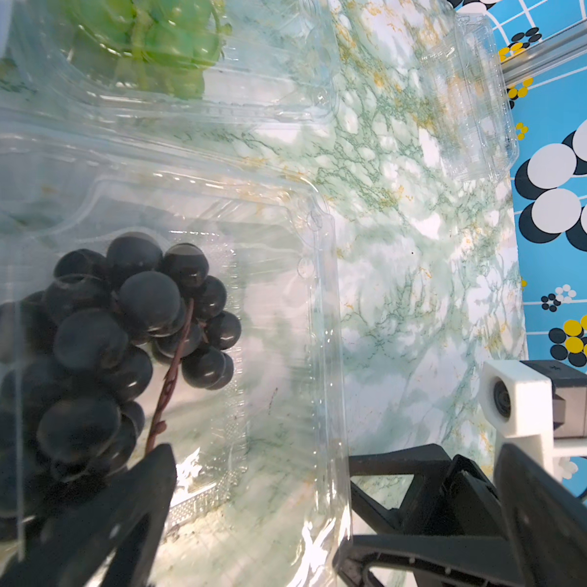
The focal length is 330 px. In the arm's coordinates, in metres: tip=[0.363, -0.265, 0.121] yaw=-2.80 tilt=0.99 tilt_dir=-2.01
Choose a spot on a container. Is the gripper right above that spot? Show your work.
Container: at (200, 59)
Spot straight below the gripper: (177, 408)
Offset right in the picture ≈ -0.009 m, ignoring height (the point only appears right of the landing spot because of the viewpoint)
Offset up in the picture ≈ 0.169 m
Picture right, in the arm's axes = (cos(yaw), sin(yaw)) = (cos(-2.80), sin(-2.80)) = (-0.942, -0.335)
Picture up, in the arm's axes = (-sin(yaw), cos(yaw)) = (0.335, -0.942)
Move = offset right × picture right + offset up × picture up = -0.009 × (-0.942, -0.335) + 0.169 × (0.335, -0.942) = (0.065, -0.156) m
Goal = tip + move = (0.363, -0.265) + (0.065, -0.156) = (0.428, -0.421) m
Length of the move = √(0.065² + (-0.156)²) = 0.169 m
Lined up (within 0.02 m)? 0.169 ≥ 0.02, so no
